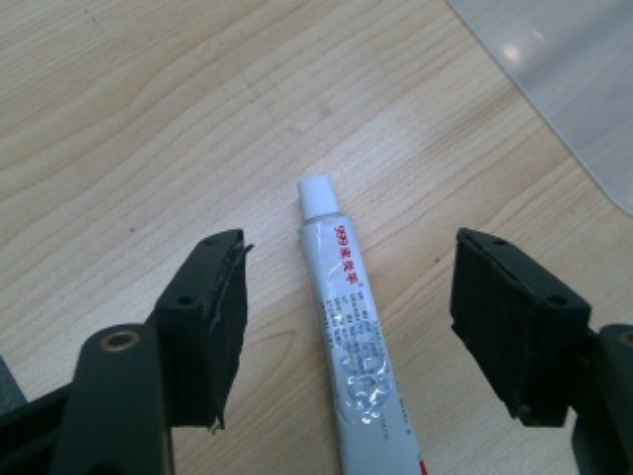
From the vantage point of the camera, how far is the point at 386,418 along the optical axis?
0.148 meters

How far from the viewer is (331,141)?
0.190 metres

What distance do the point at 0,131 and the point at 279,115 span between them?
122mm

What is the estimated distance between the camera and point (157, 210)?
0.591ft

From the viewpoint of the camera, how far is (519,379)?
77mm

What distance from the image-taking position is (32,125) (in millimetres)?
183

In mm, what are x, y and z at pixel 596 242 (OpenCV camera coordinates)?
(121, 2, 188)

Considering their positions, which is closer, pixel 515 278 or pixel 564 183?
pixel 515 278

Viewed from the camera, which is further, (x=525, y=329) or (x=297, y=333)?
(x=297, y=333)

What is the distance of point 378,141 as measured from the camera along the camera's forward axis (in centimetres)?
19.1

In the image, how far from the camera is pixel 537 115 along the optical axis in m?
0.197

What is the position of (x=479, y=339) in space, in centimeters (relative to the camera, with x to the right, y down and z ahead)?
(3.5, 2.2, 9.2)

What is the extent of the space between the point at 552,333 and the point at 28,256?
7.43 inches

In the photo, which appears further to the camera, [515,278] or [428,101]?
[428,101]

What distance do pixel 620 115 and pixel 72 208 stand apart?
0.810ft

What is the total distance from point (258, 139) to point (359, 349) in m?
0.098

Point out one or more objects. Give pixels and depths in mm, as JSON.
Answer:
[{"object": "white tube", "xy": [351, 327], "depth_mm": 160}, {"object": "pale wooden table", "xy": [84, 119], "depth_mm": 185}]

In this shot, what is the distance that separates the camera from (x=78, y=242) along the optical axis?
176 millimetres
